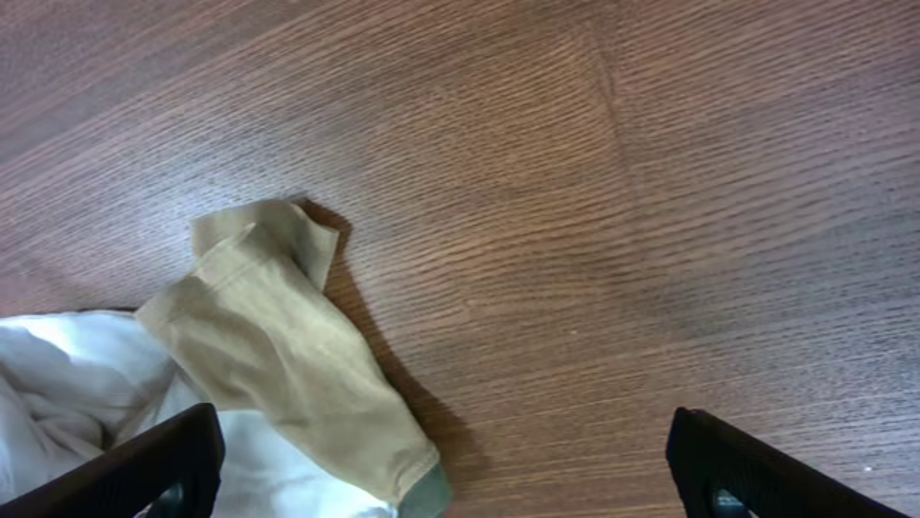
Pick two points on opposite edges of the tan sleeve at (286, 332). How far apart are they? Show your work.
Actual span ≈ 15.4 cm
Opposite edges: (194, 229), (418, 478)
Apparent span = sqrt((418 - 194)^2 + (478 - 229)^2) = 335 px
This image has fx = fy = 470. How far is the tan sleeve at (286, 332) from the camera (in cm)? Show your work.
Distance from the camera = focal length * actual span / apparent span = 470 * 15.4 / 335 = 21.6 cm
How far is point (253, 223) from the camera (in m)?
0.21
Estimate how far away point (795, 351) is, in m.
0.17
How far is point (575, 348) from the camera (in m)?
0.19
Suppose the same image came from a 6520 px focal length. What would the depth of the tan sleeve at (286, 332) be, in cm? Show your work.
Distance from the camera = focal length * actual span / apparent span = 6520 * 15.4 / 335 = 299.7 cm
